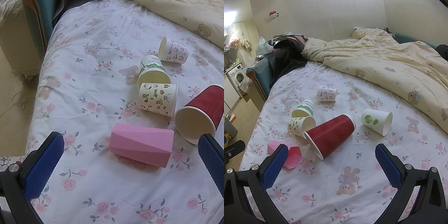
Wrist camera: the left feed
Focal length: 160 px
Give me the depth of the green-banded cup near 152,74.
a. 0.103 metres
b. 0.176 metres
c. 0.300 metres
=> c.
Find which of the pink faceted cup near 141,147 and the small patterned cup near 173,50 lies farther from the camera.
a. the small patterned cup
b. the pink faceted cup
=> a.
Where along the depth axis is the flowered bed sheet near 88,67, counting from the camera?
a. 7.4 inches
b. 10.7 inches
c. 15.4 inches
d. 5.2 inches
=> c.
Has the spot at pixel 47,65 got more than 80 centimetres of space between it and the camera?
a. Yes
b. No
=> b.
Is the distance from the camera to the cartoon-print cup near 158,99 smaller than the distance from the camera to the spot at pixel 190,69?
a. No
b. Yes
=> b.
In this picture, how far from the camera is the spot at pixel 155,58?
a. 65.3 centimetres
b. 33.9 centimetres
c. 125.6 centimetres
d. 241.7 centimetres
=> b.
